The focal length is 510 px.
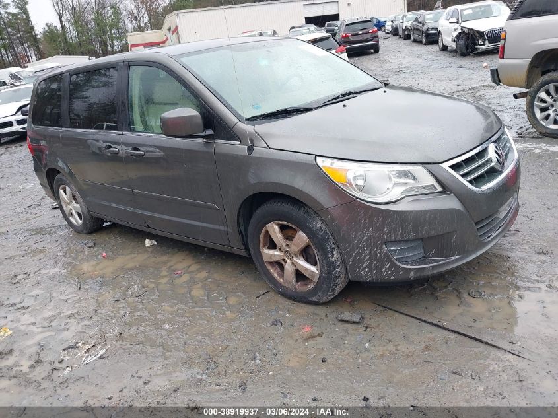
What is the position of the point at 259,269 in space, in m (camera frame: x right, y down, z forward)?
(-0.14, 0.44, 3.71)

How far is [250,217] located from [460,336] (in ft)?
5.19

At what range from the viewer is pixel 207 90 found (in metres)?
3.65

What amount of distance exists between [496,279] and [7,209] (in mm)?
6869

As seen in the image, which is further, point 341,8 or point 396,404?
point 341,8

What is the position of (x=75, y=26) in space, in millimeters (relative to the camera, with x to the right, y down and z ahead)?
(-26733, -23956, 67375)

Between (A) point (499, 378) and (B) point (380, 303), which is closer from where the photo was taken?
(A) point (499, 378)

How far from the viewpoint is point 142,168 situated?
13.8ft

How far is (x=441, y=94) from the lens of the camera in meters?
4.07

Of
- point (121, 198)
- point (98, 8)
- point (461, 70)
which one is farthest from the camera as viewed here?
point (98, 8)

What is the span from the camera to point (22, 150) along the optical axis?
13.3 metres

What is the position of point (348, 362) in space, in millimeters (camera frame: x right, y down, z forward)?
(395, 877, 2922)

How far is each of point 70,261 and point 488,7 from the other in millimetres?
16409

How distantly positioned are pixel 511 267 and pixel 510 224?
0.33 metres

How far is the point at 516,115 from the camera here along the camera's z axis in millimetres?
8344

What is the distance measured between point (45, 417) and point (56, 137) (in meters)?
3.17

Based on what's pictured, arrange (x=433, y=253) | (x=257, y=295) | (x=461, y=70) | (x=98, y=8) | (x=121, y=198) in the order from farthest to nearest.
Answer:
1. (x=98, y=8)
2. (x=461, y=70)
3. (x=121, y=198)
4. (x=257, y=295)
5. (x=433, y=253)

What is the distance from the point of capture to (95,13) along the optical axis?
6781 cm

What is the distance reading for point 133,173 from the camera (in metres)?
4.32

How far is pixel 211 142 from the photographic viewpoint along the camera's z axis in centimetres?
361

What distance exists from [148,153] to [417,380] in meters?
2.61

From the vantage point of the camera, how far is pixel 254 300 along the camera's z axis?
3.75 metres
